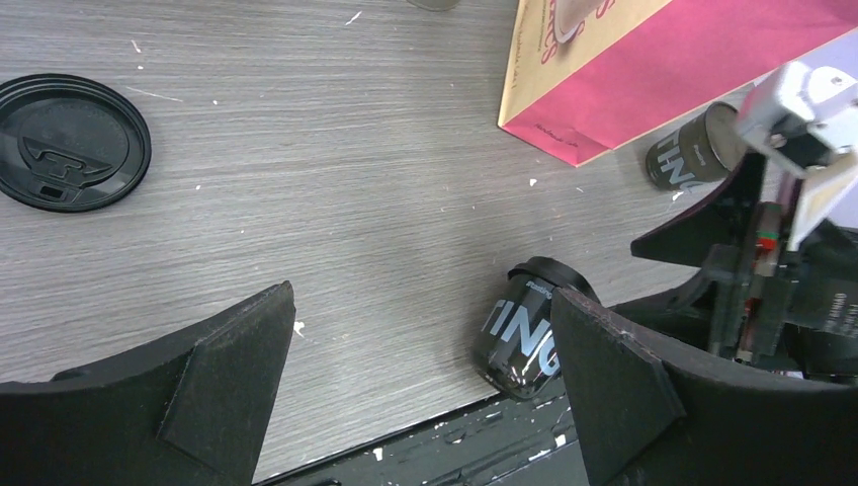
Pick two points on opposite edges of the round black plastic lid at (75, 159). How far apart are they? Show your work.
Actual size: about 9.2 cm
Edges: (75, 77), (75, 211)
Apparent size = 211 - 77 = 134 px
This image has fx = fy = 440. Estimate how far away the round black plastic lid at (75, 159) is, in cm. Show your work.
Distance from the camera = focal length * actual size / apparent size = 440 * 9.2 / 134 = 30.2 cm
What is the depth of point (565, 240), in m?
0.466
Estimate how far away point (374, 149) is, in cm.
39.7
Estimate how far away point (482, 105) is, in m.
0.460
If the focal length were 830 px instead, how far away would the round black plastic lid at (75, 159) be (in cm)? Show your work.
Distance from the camera = focal length * actual size / apparent size = 830 * 9.2 / 134 = 57.0 cm
